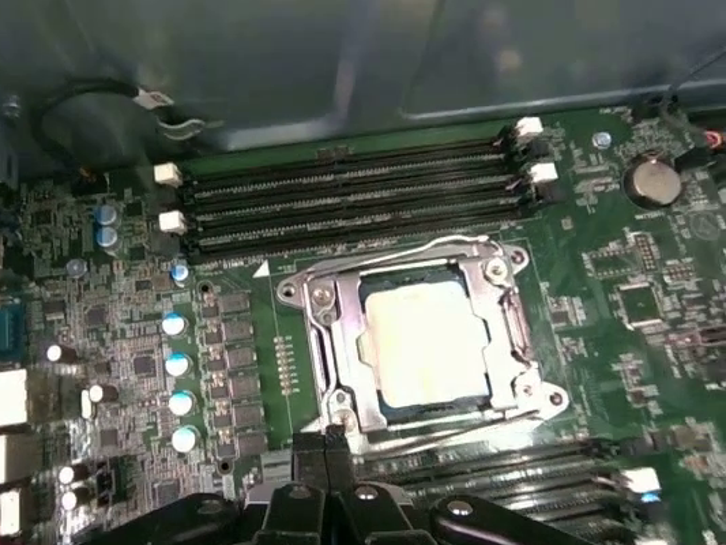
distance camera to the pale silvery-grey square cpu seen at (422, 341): 20.1 cm
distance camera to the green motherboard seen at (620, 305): 21.5 cm
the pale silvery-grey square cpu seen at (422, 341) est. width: 4.8 cm
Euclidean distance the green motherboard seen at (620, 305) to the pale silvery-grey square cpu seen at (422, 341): 8.5 cm
